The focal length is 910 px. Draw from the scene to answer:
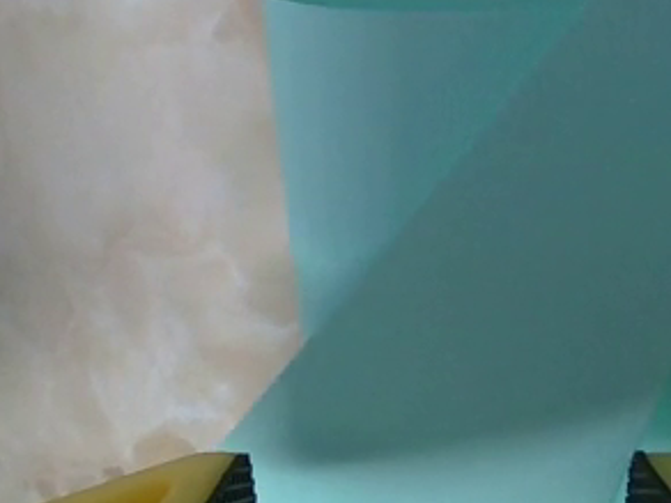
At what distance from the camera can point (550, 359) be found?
0.320 feet

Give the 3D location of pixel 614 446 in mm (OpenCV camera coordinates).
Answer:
(30, 21, 97)

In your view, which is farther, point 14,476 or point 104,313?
point 14,476

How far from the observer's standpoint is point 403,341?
0.11 meters

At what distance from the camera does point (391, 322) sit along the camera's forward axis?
107mm

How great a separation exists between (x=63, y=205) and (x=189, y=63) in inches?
2.10

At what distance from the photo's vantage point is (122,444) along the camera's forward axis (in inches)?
7.54

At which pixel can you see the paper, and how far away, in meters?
(575, 260), 0.093 meters

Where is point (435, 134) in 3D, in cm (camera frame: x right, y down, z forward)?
(1.2, -1.4, 10.9)

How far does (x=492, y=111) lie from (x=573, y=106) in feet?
0.05

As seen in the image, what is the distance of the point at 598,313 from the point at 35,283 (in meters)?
0.14

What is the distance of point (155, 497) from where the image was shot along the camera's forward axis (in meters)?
0.09

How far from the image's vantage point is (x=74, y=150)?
168 mm

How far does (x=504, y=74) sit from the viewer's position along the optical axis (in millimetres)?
99

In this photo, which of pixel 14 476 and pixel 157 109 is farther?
pixel 14 476

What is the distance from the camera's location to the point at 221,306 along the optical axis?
0.15 m

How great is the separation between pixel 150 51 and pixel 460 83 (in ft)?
0.20

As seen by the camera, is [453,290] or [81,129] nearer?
[453,290]
